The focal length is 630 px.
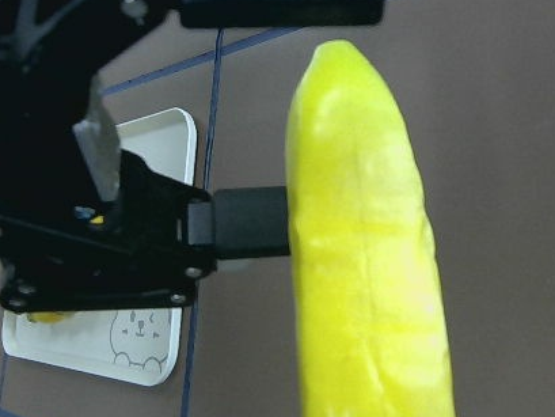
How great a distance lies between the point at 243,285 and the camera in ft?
1.757

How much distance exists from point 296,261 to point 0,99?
0.262 feet

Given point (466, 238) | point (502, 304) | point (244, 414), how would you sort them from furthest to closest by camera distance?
point (244, 414) > point (466, 238) > point (502, 304)

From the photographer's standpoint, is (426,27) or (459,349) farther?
(426,27)

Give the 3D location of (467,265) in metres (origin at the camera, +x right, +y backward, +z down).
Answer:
(0.118, -0.384, 0.036)

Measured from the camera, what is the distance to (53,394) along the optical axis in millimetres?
744

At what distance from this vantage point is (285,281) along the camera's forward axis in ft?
1.641

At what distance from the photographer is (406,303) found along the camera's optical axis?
122mm

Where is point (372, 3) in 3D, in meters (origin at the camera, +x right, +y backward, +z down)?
(0.020, -0.129, -0.043)

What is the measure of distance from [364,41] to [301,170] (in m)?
0.371

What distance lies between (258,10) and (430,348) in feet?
0.249

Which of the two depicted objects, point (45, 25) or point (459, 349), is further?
point (459, 349)

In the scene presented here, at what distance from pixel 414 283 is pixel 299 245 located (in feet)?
0.081

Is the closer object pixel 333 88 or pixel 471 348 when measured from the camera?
pixel 333 88

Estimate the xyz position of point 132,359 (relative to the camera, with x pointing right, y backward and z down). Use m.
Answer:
(-0.143, -0.639, 0.149)

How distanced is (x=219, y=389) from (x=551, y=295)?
299 mm

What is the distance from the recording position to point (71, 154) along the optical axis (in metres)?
0.168

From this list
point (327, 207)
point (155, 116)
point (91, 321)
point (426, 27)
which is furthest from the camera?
point (91, 321)

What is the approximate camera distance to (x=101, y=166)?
0.571 feet

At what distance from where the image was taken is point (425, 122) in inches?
16.65

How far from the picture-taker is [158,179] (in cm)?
21.9

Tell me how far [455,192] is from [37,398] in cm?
59.4

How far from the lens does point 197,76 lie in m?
0.635
